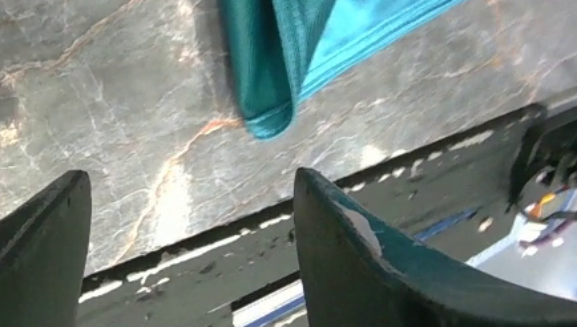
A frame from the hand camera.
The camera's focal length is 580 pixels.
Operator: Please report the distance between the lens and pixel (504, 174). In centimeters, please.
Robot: The depth is 43.2 cm.
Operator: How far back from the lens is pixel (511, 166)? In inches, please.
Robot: Maybe 17.1 in.
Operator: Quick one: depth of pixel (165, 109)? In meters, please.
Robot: I'd estimate 0.188 m.
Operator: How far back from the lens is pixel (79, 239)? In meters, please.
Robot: Close to 0.130 m.
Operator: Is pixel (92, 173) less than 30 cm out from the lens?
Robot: yes
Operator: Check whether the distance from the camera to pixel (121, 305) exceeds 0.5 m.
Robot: no
